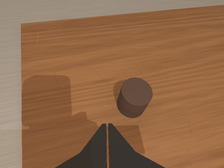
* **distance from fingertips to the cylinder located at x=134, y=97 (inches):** 3.6
